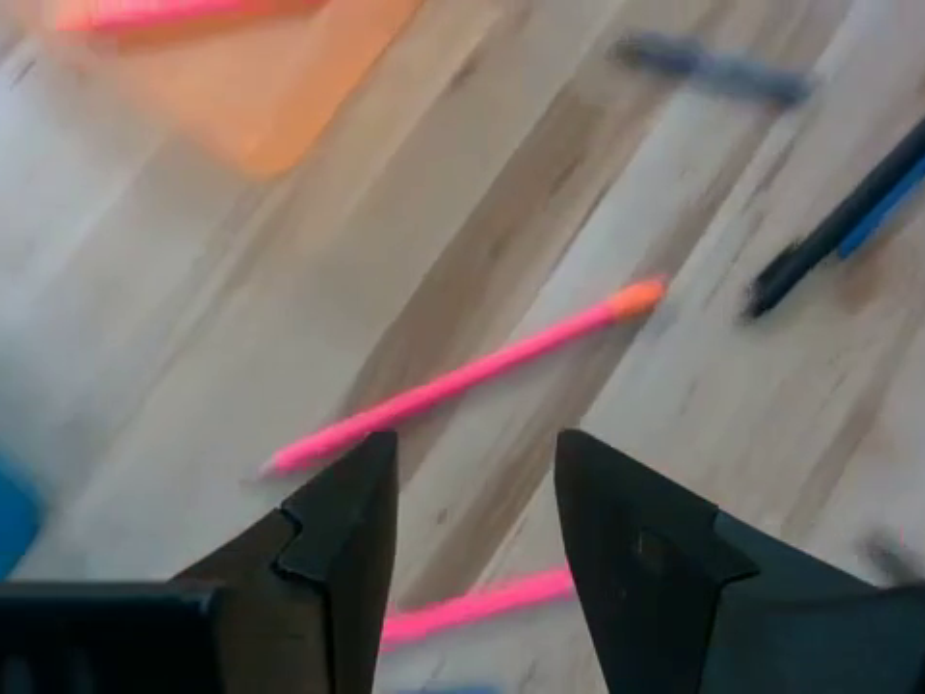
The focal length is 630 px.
Q: What's the camera's distance to the pink stick at (465, 376) (inches)?
A: 10
